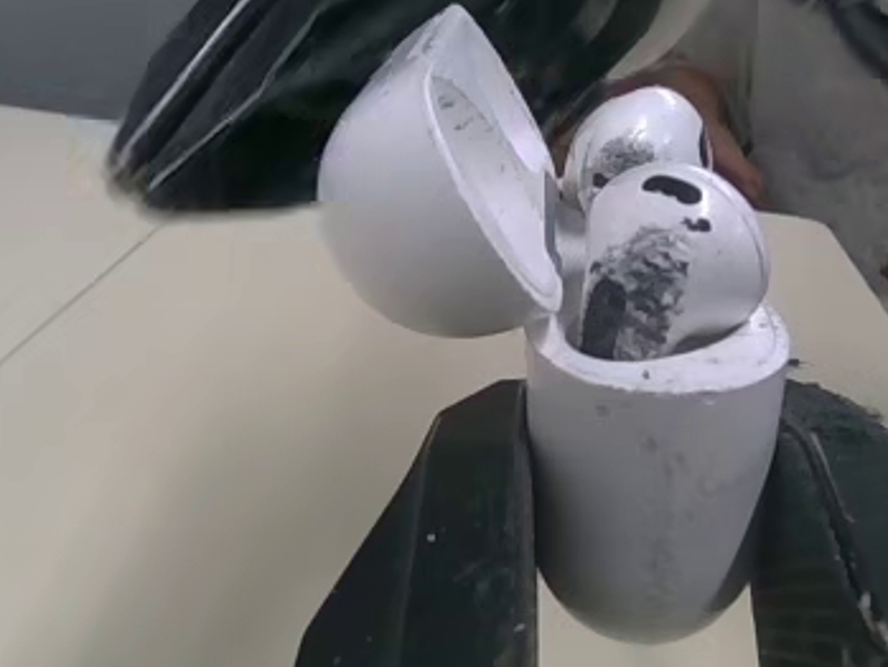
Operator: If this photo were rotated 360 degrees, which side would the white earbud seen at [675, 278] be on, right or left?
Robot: Right
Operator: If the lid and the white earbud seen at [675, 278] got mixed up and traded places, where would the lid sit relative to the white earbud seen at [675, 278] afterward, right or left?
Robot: Right
